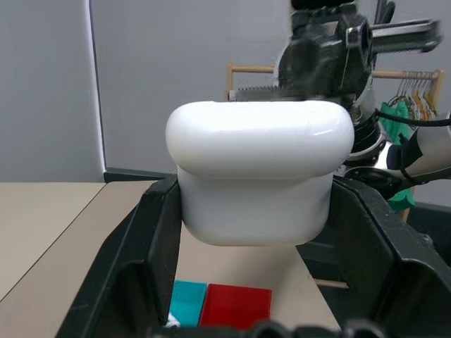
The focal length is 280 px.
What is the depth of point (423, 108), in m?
0.846
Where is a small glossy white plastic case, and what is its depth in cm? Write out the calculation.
Location: (259, 179)
Edge pixels: (178, 174), (333, 173)
Size in pixels = √((333 − 178)² + (174 − 173)²) = 155 px
Actual size ≈ 4.6 cm
Depth = focal length × actual size / size in pixels = 280 × 4.6 / 155 = 8.3 cm
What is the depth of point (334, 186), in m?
0.089
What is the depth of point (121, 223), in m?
0.070
